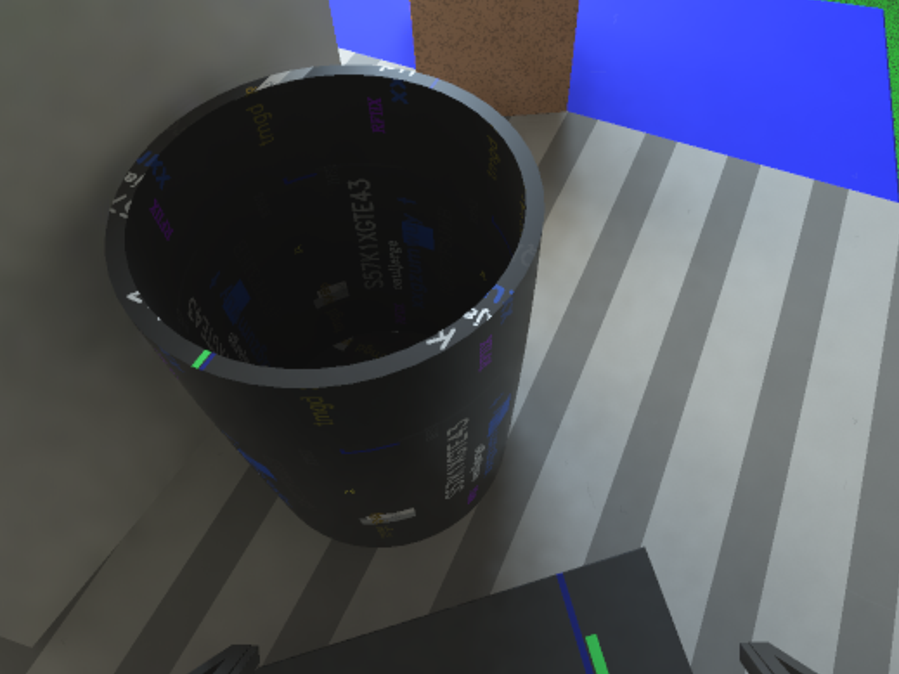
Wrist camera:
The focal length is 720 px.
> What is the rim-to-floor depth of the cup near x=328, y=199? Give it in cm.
11
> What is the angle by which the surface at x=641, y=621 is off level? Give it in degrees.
11
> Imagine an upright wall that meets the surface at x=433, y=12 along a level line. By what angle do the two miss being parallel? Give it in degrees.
0
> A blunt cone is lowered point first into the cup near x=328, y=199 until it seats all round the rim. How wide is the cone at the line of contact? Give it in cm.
9
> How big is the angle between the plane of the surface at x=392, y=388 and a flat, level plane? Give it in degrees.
89
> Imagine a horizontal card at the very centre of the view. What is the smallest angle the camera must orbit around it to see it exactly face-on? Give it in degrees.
34
